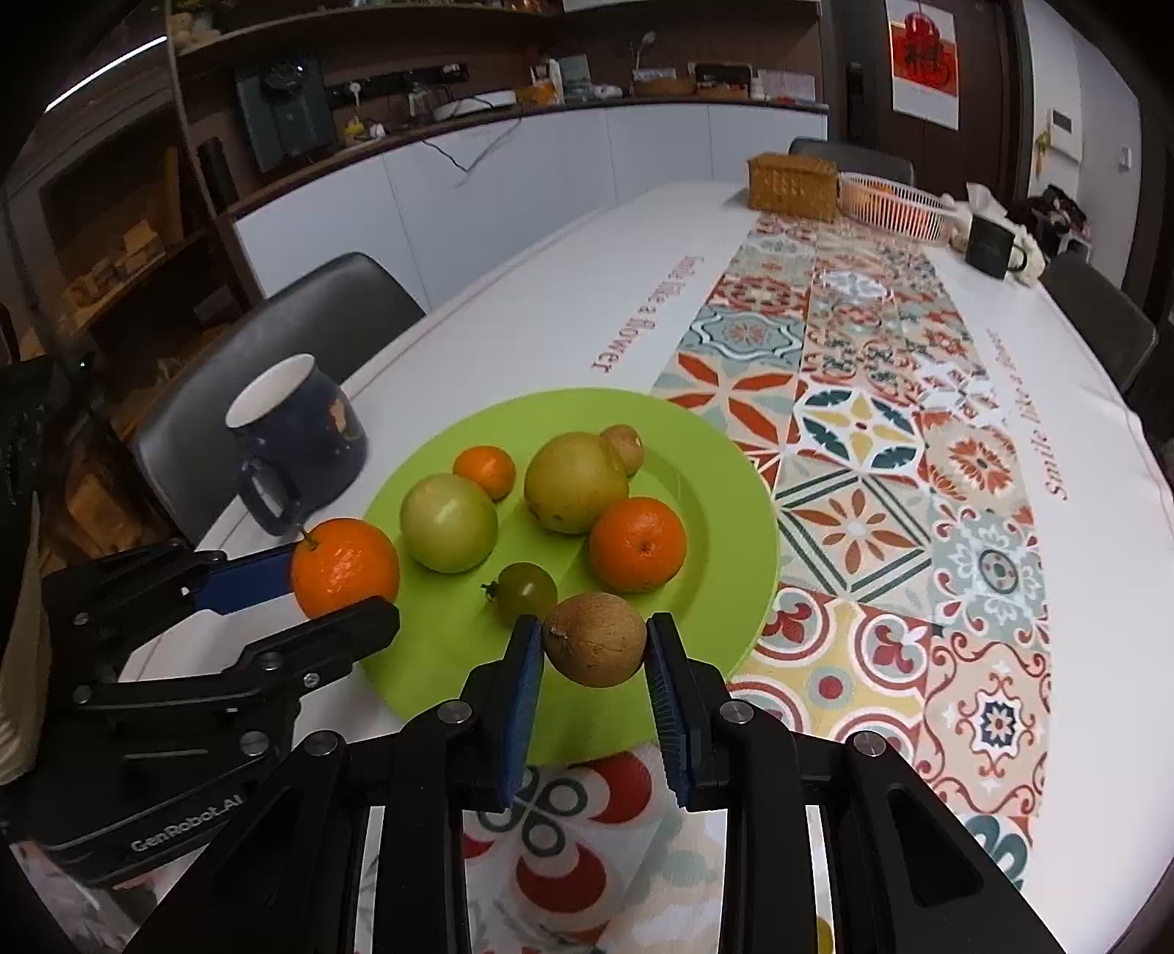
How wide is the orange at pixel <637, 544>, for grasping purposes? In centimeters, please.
4.1

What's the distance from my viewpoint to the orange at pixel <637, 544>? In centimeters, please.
18.4

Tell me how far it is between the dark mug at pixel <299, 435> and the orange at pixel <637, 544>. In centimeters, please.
21.8

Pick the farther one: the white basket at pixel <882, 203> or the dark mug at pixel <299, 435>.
white basket

